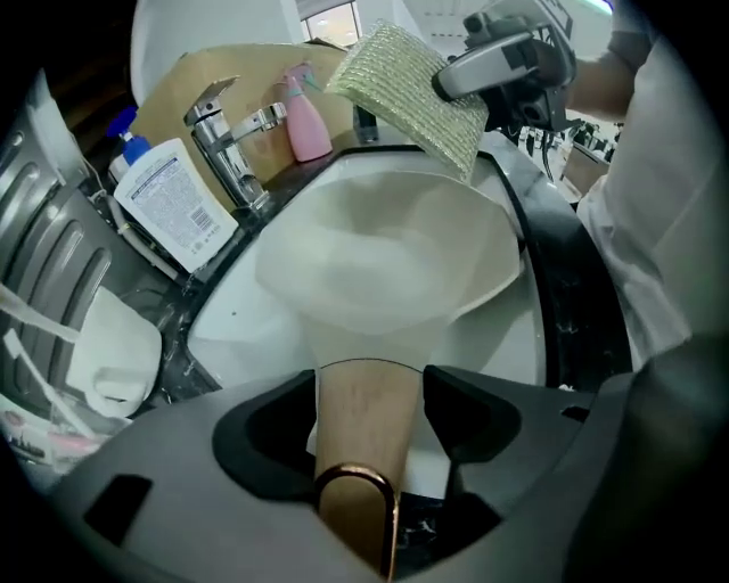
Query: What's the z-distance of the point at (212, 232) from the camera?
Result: about 16.1cm
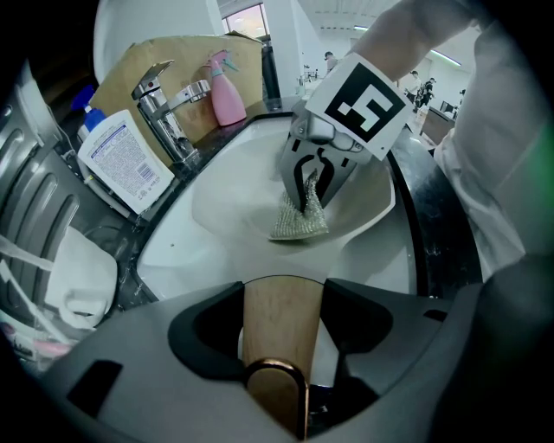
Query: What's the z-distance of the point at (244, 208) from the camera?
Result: about 24.4cm
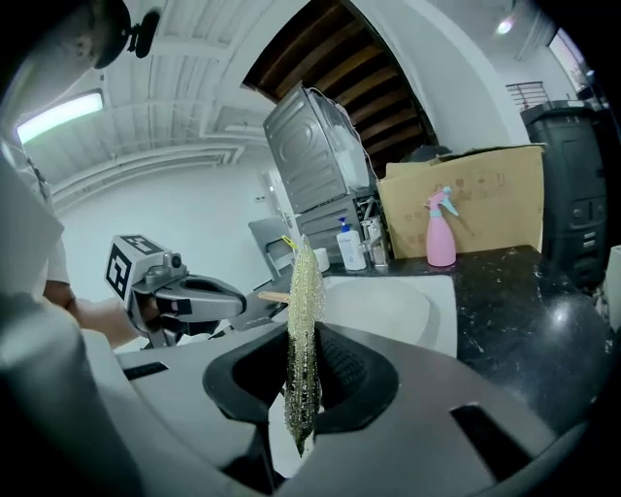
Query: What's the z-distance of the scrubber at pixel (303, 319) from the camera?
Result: about 9.2cm
